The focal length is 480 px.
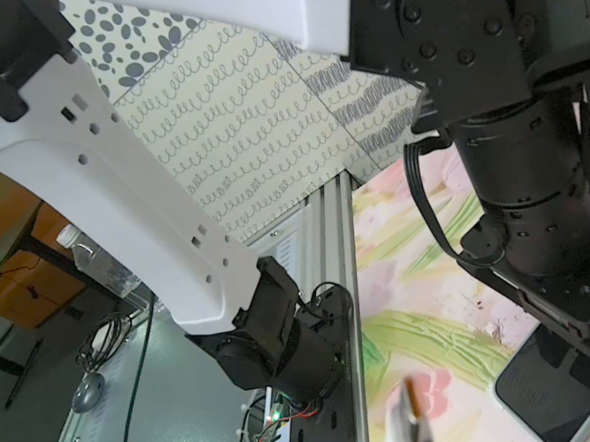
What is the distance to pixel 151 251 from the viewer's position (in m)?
0.347

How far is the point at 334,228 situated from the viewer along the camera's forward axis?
64.6cm

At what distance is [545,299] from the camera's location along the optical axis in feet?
0.775

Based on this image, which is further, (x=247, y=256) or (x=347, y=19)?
(x=247, y=256)

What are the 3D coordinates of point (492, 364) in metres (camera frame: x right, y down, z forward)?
(0.158, 0.107, 0.359)

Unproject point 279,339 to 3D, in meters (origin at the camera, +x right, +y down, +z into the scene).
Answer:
(-0.010, 0.096, 0.427)

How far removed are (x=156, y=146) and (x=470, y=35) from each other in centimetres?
60.6

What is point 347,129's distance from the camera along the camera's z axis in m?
0.675

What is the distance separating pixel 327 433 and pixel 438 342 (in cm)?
12.8

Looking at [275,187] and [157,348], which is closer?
[275,187]

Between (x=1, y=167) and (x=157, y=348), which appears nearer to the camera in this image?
(x=1, y=167)

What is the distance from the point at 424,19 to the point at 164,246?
0.242 metres

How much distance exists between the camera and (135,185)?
1.104 ft

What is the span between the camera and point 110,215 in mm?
325

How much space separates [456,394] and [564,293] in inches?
6.56

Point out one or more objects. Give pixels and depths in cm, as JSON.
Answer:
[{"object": "phone", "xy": [557, 414], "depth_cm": 28.8}]

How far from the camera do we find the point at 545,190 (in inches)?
8.00

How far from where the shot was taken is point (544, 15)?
0.169m
